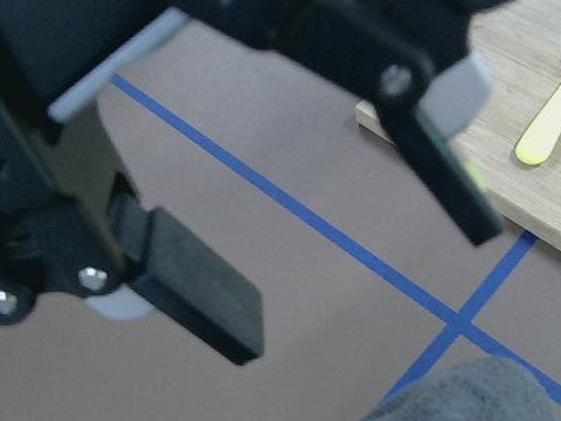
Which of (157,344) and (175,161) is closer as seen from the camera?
(157,344)

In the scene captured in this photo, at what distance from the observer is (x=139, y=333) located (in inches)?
17.06

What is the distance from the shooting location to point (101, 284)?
0.427 ft

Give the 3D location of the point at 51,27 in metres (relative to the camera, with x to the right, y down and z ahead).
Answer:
(-0.036, -0.029, 0.101)

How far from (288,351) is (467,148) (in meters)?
0.190

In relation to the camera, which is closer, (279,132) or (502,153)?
(502,153)

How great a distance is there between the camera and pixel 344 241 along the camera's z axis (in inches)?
17.52

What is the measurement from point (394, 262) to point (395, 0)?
336 mm

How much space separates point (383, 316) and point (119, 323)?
179 millimetres

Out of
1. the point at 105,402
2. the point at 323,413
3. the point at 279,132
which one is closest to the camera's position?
the point at 323,413

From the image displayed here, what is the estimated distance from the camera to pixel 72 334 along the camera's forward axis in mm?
442

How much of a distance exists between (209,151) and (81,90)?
0.408m

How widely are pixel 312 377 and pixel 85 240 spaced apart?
29.4 centimetres

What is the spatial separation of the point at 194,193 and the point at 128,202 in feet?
1.168

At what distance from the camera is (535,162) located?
1.411ft

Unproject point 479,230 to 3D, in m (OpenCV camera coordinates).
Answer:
(0.043, 0.004, 0.136)

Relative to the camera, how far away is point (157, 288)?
0.135 metres

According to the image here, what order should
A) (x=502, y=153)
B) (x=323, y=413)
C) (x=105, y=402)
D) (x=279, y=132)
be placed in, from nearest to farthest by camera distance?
1. (x=323, y=413)
2. (x=105, y=402)
3. (x=502, y=153)
4. (x=279, y=132)

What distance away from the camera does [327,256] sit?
1.446 feet

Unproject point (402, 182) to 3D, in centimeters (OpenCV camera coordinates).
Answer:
(8.9, -2.1, 46.5)

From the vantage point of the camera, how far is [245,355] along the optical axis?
15.2 centimetres

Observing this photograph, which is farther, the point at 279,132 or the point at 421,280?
the point at 279,132

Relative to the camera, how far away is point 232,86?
1.808 ft
